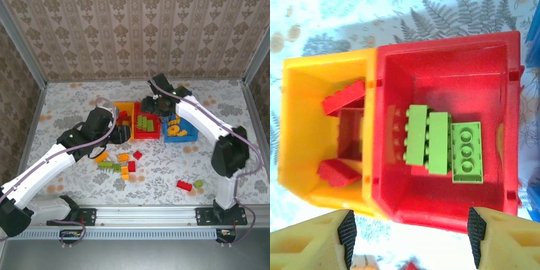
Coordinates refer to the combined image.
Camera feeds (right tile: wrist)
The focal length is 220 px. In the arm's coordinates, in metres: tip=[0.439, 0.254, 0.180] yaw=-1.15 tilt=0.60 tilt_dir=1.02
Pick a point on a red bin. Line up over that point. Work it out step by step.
Red bin: at (441, 57)
Spot straight below the gripper: (461, 173)
Error right in the image ≈ -0.007 m
Error up in the image ≈ 0.111 m
Image right, in the arm's axes = (cos(yaw), sin(yaw)) = (cos(-1.15), sin(-1.15)) = (0.408, -0.913)
Image up, in the arm's axes = (-sin(yaw), cos(yaw)) = (0.913, 0.408)
Move = error right × image right + error up × image up = -0.007 × (0.408, -0.913) + 0.111 × (0.913, 0.408) = (0.098, 0.052) m
New position = tip + move = (0.439, 0.254) + (0.098, 0.052) = (0.537, 0.306) m
Distance to move = √(0.098² + 0.052²) = 0.111 m
Lined up before moving (within 0.02 m)? 0.111 ≥ 0.02, so no
